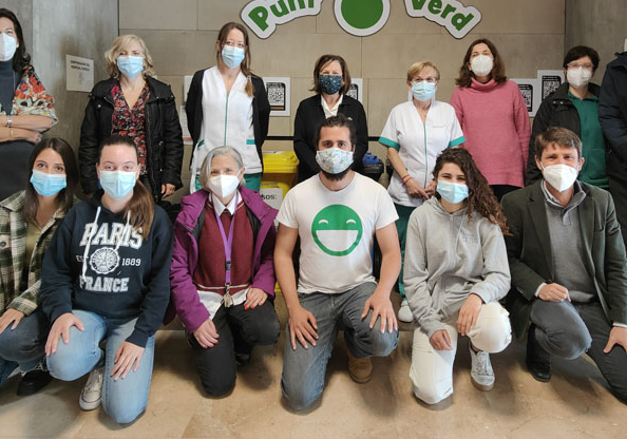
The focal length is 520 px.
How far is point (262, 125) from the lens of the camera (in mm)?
3460

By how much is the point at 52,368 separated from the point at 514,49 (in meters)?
4.35

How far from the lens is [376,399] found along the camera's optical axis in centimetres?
244

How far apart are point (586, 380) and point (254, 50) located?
146 inches

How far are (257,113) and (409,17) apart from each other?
2109 mm

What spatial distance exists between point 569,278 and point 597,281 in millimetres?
132

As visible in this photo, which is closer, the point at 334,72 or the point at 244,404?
the point at 244,404

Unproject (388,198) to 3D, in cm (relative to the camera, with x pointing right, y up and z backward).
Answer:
(39, 11, -268)

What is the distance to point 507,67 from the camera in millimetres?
4649

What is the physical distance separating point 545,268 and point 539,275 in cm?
5

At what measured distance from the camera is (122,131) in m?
3.22

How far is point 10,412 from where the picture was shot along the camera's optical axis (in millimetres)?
2399

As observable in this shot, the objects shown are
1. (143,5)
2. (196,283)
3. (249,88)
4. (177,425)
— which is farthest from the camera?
(143,5)

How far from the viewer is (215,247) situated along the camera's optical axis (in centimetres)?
265

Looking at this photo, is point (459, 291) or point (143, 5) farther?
point (143, 5)

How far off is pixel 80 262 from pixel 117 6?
126 inches

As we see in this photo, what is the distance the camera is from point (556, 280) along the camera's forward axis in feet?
8.65

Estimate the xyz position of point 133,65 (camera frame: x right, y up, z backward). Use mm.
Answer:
(-1088, 931, -3183)

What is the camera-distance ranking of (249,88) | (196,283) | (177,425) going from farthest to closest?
(249,88), (196,283), (177,425)

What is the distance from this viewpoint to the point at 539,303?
2.54m

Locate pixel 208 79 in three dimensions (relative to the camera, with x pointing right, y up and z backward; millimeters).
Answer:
(-668, 892, -3334)

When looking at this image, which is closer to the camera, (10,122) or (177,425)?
(177,425)

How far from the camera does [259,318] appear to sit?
8.42 feet
